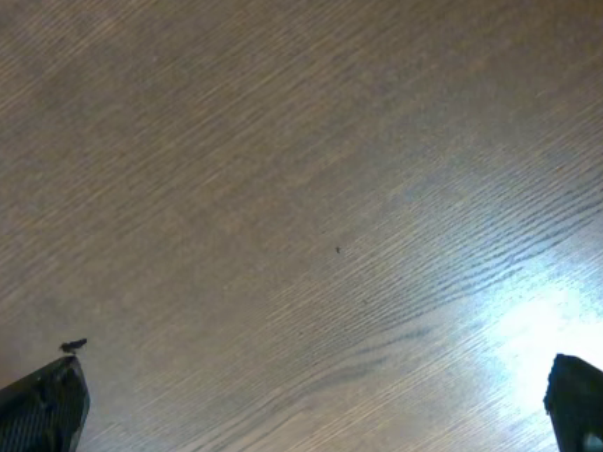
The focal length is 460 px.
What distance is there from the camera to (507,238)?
0.301 metres

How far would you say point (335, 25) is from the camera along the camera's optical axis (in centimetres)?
27.4

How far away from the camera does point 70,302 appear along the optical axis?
0.296 meters

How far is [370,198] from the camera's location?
29.3 centimetres

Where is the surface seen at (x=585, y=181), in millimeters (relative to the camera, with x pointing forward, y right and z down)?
(296, 188, -30)

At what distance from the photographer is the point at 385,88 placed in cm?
28.1

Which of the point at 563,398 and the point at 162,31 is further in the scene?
the point at 162,31

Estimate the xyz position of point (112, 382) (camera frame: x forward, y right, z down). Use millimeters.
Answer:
(307, -127, 105)

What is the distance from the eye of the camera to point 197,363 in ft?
1.008

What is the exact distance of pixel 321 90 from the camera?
11.02 inches

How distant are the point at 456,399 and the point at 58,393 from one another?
29.6cm

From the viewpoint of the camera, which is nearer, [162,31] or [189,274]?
[162,31]

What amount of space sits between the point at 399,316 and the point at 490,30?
193 millimetres

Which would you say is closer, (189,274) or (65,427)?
(65,427)

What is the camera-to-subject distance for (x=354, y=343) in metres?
0.310

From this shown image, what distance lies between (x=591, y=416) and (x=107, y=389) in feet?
0.989

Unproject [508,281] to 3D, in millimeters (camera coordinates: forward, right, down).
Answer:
(306, 141, 38)

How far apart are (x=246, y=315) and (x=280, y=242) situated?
2.12 inches

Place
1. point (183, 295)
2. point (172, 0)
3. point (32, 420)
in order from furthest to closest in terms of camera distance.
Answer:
point (183, 295) → point (172, 0) → point (32, 420)

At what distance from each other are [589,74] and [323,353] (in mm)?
251

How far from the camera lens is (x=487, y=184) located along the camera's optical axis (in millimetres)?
294

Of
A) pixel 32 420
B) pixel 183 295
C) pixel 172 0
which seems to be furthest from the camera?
pixel 183 295

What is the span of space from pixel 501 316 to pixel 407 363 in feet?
0.236
